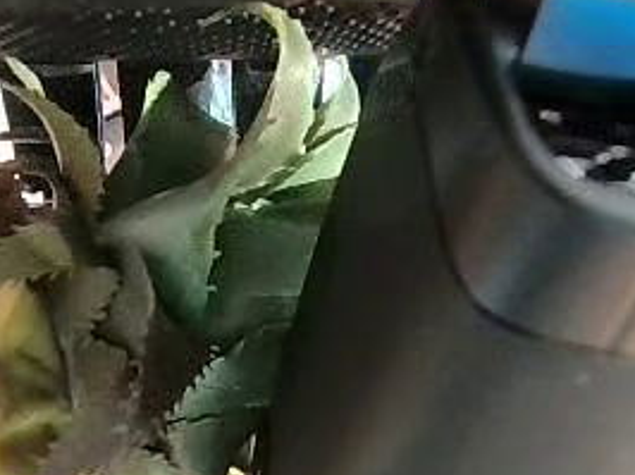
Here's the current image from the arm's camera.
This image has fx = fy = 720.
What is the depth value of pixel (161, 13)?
7.2 centimeters or so.
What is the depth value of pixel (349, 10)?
7.4 centimeters or so.
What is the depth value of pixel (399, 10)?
7.3 centimeters or so.
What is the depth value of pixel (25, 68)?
8.7 centimeters or so.
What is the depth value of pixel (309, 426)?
7.2 centimeters or so.
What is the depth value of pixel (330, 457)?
7.0 centimeters or so.
